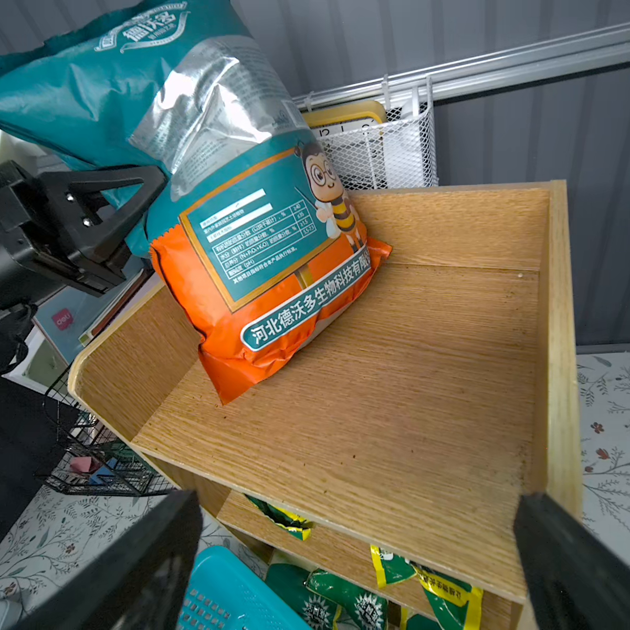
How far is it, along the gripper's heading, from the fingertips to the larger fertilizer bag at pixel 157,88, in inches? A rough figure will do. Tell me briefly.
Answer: Approximately 8 inches.
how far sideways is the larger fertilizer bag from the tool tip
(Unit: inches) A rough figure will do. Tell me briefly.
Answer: Approximately 5 inches left.
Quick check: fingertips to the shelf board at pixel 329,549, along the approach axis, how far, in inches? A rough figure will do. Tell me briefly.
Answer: 6 inches.
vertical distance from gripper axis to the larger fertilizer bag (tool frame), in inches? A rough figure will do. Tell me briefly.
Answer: 4 inches up relative to the gripper axis.
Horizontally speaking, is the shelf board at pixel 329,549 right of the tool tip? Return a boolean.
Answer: false
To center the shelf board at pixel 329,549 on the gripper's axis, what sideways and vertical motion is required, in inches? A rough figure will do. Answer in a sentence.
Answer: It's 1 inch left and 10 inches down in the gripper's frame.
